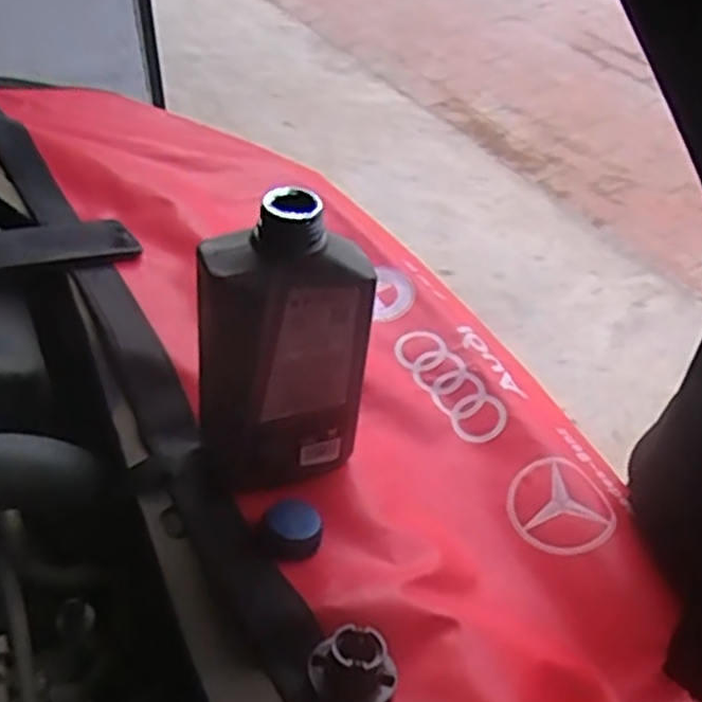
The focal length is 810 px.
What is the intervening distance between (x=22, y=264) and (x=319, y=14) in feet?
1.170

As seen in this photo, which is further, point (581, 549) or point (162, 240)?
point (162, 240)

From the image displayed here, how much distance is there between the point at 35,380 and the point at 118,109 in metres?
0.402

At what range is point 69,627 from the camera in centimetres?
56.4

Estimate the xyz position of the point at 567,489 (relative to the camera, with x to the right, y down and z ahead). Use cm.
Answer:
(17.4, 11.2, 65.5)

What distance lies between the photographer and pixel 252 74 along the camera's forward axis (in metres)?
0.554

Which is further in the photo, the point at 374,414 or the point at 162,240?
the point at 162,240

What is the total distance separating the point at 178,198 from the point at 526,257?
0.376 meters

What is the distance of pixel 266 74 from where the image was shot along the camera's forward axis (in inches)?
22.08

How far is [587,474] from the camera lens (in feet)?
2.182

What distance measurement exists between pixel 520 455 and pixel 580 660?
0.179m

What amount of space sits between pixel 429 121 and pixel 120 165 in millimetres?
389

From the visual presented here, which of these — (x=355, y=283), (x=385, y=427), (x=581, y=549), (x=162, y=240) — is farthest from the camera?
(x=162, y=240)

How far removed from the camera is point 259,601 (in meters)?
0.523

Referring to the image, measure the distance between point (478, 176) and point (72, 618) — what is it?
462 millimetres

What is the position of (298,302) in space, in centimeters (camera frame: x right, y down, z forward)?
(-3.3, -3.0, 50.1)

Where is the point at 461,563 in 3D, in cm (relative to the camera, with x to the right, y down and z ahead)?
(7.9, 15.2, 58.4)

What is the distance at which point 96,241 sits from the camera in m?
0.781

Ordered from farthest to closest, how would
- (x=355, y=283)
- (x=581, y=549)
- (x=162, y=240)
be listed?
(x=162, y=240) > (x=581, y=549) > (x=355, y=283)

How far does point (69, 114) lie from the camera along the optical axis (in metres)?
0.938

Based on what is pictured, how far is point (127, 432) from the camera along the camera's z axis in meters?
0.625

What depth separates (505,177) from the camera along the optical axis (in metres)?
0.691

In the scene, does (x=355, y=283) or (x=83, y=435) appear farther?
(x=83, y=435)
